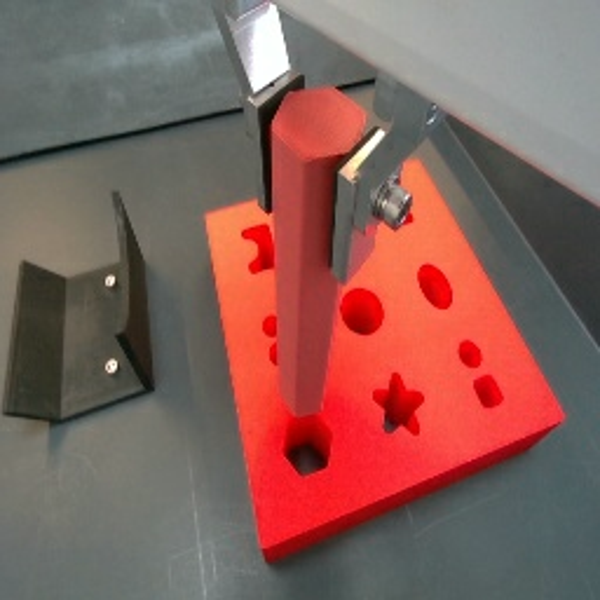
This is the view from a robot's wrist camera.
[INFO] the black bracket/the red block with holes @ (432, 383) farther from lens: The black bracket.
